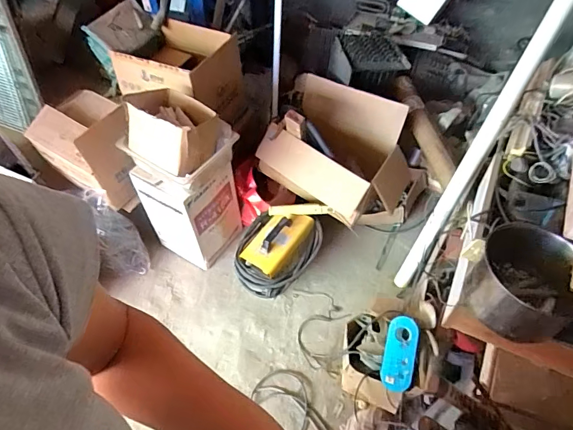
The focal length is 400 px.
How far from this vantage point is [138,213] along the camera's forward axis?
4.786 feet

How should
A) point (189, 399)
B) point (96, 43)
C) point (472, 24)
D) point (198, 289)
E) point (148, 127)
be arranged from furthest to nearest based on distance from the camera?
point (472, 24), point (198, 289), point (96, 43), point (148, 127), point (189, 399)

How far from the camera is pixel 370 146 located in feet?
5.123

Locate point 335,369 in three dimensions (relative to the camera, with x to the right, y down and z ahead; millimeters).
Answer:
(159, 506, 1319)

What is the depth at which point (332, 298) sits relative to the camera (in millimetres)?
1454

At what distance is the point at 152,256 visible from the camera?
5.202 feet

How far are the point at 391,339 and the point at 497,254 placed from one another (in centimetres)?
38.8

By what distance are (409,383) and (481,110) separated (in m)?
1.136

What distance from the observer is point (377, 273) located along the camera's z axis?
154.2cm

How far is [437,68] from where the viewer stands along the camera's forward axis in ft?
6.064

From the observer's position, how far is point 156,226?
1.506 meters

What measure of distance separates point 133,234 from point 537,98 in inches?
53.73

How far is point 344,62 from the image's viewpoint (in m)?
1.689

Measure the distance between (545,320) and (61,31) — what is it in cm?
279.4

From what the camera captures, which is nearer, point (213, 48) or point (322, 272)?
point (213, 48)

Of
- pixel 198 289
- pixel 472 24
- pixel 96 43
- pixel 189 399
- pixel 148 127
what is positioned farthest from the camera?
pixel 472 24

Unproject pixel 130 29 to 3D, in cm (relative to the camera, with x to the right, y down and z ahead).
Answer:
(-54.7, -64.9, 137.1)

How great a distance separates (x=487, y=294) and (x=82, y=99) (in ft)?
4.661

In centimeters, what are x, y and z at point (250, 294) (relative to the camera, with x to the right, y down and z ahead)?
(-13.5, 30.0, 150.1)

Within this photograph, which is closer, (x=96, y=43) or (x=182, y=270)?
(x=96, y=43)

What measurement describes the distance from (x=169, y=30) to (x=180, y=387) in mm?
1409

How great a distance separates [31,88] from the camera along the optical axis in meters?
1.906

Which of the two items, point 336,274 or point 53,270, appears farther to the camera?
point 336,274
